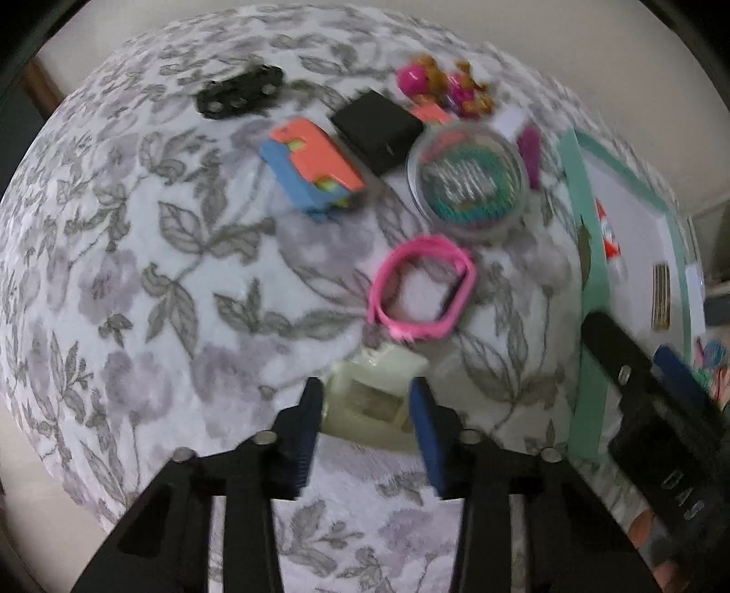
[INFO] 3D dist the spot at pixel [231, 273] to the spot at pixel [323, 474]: 4.8 in
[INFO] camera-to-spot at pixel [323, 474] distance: 5.2 in
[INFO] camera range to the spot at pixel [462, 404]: 5.8 in
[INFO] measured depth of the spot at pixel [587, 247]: 6.2 in
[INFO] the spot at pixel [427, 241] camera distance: 5.8 in
